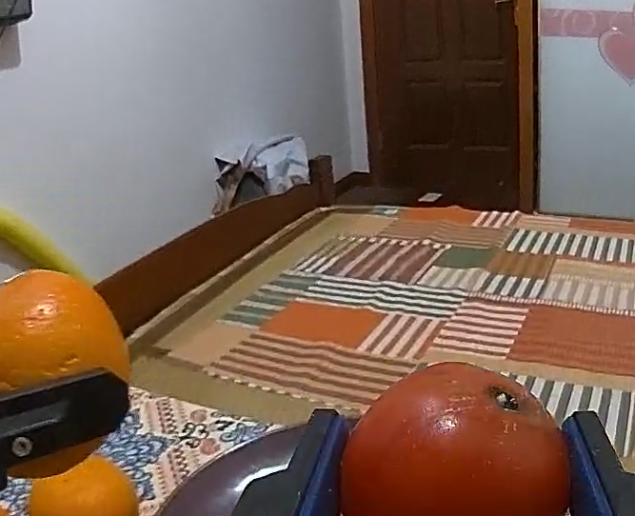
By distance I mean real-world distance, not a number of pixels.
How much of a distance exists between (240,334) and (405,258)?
0.369 meters

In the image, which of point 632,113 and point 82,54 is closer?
point 82,54

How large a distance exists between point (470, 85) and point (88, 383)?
8.791 feet

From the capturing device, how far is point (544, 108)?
6.356 feet

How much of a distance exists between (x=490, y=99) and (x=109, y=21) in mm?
1727

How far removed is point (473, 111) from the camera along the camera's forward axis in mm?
2617

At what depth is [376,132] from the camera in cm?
292.9

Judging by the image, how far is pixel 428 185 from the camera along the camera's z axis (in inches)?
113.11

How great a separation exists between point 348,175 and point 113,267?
5.242 feet

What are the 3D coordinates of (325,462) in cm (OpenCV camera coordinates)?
(0.0, 3.6, 10.1)

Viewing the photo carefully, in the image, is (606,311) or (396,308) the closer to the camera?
(606,311)

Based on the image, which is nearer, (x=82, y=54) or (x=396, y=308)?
(x=396, y=308)

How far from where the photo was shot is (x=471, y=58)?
2538 mm

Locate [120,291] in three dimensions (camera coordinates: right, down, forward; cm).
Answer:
(-32.2, 5.1, 91.9)

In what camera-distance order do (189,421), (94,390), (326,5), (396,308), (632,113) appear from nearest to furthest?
(94,390) → (189,421) → (396,308) → (632,113) → (326,5)

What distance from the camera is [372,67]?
9.211 ft

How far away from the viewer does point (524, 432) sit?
0.318 ft

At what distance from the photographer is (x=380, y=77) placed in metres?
2.815

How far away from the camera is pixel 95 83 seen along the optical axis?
1553 mm

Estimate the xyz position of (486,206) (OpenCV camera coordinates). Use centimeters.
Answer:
(79.9, -25.3, 273.5)

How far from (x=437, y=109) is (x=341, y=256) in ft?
5.826

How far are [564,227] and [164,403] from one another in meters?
0.999

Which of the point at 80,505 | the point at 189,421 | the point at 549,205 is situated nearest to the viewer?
the point at 80,505
